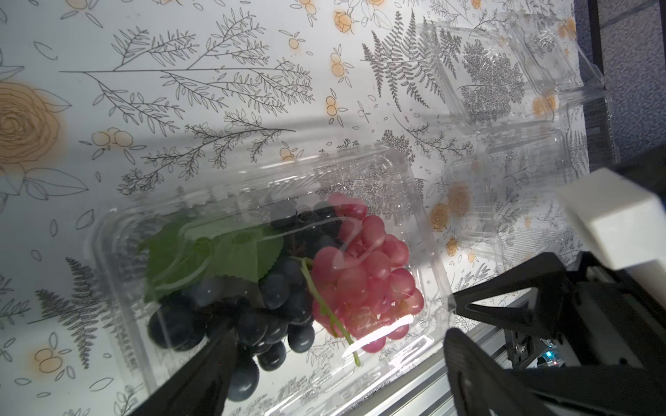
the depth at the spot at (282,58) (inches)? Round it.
About 8 inches from the camera.
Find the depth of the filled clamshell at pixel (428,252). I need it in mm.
About 264 millimetres.
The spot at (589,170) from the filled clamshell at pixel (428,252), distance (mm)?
Estimated: 464 millimetres.
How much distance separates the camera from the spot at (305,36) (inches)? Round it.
About 8 inches from the camera.
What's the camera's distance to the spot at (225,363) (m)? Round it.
Around 0.09 metres.
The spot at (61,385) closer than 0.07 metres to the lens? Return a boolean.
False
